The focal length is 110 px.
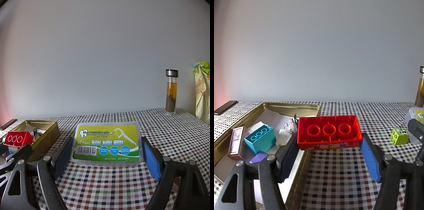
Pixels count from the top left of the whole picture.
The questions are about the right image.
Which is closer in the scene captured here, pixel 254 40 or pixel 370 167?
pixel 370 167

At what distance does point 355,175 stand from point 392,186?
14.8 cm

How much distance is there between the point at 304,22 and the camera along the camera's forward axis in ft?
1.262

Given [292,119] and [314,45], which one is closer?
[292,119]

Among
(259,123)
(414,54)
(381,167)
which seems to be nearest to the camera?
(381,167)

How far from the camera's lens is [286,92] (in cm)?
50.7

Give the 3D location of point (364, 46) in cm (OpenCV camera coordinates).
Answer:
(18.7, -24.9, 40.3)

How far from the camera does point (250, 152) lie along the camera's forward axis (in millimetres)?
192

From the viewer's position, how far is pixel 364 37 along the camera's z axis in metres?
0.389

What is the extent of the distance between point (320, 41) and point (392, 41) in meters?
0.325

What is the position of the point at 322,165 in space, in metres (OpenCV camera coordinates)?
(0.004, 0.112, 0.189)

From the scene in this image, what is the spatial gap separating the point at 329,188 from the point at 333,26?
20.28 inches

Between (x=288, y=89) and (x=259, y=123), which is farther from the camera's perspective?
(x=288, y=89)

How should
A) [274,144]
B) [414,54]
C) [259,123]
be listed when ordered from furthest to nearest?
[414,54] → [259,123] → [274,144]

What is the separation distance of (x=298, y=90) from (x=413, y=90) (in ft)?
1.947

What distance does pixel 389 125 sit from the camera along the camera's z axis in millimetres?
299

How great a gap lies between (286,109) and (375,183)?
0.309m

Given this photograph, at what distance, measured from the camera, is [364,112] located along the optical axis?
0.392 m

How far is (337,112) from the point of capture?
399mm

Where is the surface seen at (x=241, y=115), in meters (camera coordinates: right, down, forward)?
(-0.306, 0.040, 0.368)

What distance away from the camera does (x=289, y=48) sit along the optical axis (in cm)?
43.3

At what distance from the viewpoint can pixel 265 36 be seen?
16.34 inches

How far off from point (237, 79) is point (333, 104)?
0.529 m
